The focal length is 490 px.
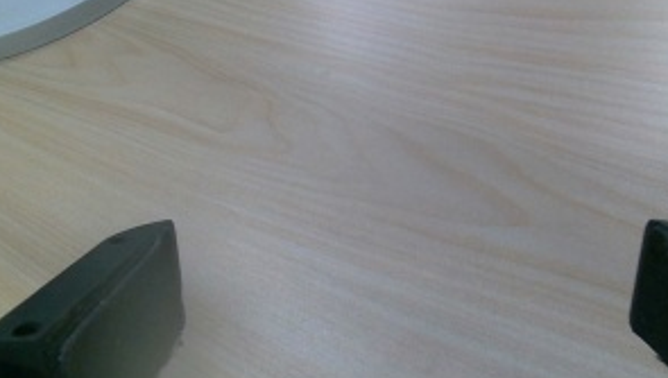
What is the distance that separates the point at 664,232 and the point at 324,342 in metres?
0.100

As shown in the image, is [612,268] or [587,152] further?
[587,152]

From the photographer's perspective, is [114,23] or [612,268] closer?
[612,268]

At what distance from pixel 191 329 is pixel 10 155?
136mm

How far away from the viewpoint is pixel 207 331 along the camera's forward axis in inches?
6.26

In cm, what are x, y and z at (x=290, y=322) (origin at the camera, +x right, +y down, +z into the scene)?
(-1.3, 4.3, 15.6)

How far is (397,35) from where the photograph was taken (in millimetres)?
234

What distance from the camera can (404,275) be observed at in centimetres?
15.8

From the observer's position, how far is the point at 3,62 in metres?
0.282

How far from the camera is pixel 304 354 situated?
149mm

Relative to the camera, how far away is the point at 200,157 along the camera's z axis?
208mm

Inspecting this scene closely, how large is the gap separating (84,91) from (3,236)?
0.273ft

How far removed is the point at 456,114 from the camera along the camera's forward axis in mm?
197

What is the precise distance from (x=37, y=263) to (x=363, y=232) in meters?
0.124

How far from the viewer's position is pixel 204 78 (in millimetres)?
239

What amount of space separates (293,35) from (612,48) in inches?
5.73

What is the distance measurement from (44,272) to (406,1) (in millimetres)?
201

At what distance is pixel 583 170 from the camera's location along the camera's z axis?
0.170 metres

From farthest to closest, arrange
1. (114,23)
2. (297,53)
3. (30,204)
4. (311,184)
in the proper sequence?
(114,23)
(297,53)
(30,204)
(311,184)

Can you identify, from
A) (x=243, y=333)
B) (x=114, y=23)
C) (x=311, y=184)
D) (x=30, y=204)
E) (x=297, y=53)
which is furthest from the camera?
(x=114, y=23)

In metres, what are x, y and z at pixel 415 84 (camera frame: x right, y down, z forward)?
(0.035, -0.044, 0.211)

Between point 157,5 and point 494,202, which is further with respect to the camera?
point 157,5

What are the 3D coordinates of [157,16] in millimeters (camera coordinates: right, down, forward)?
(-97, -95, 281)
